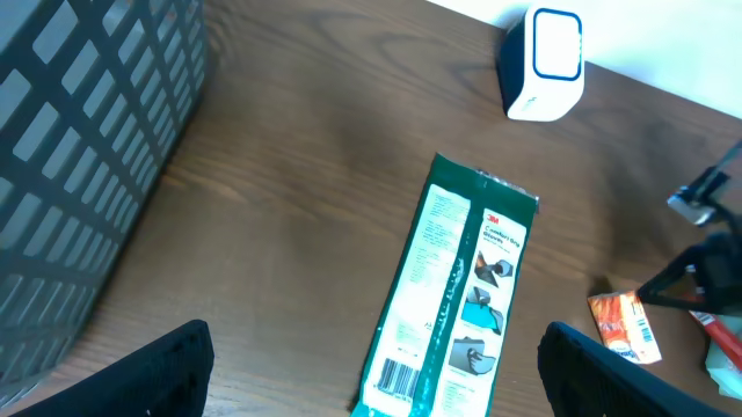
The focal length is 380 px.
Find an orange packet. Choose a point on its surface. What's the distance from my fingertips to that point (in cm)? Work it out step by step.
Where the fingertips would meet: at (370, 342), depth ≈ 9.5 cm
Orange packet: at (617, 308), depth ≈ 41.4 cm
Ahead = object depth - fingertip depth = 41.4 - 9.5 = 31.9 cm
Right of the fingertips ≈ 27.1 cm
Down from the fingertips ≈ 7.7 cm
Total distance = √(ahead² + right² + down²) = √(31.9² + 27.1² + 7.7²) = 42.6 cm
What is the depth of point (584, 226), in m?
0.485
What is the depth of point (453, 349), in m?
0.387
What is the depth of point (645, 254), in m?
0.496
